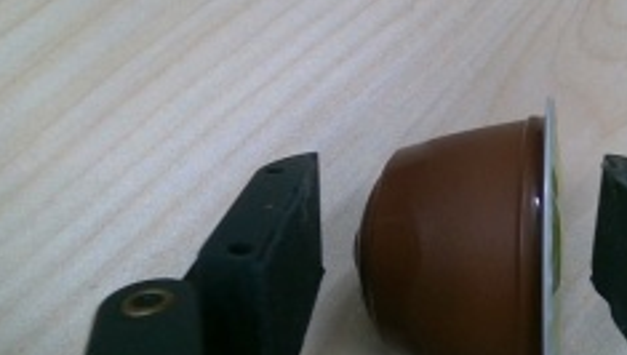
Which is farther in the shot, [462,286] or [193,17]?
[193,17]

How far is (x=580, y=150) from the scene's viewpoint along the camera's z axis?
130 mm

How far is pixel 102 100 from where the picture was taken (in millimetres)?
146

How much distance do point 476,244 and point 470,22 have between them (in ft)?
0.260

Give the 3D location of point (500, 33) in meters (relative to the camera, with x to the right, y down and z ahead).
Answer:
(0.049, -0.038, 0.145)

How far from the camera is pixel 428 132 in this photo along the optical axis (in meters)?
0.135

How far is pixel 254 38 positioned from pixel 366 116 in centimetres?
3.6

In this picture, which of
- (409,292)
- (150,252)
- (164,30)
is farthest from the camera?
(164,30)

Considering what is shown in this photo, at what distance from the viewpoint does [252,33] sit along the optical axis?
151 millimetres

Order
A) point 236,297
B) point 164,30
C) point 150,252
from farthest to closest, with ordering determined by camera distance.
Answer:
point 164,30
point 150,252
point 236,297

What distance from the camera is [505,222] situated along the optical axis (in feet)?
0.273

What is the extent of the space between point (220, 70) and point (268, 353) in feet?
0.290

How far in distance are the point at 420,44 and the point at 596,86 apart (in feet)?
0.151

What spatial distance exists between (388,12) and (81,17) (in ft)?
0.255

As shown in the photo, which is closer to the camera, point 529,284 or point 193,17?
point 529,284

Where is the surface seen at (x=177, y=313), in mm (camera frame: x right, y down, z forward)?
(-15, 15, 68)

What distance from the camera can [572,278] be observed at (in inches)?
4.64

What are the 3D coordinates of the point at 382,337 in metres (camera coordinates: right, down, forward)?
(0.012, 0.027, 0.099)

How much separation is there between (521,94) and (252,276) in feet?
0.306

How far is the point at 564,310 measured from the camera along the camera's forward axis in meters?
0.116

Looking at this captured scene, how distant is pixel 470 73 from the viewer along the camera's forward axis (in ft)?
0.462

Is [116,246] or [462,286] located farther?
[116,246]

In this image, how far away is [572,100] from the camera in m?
0.135
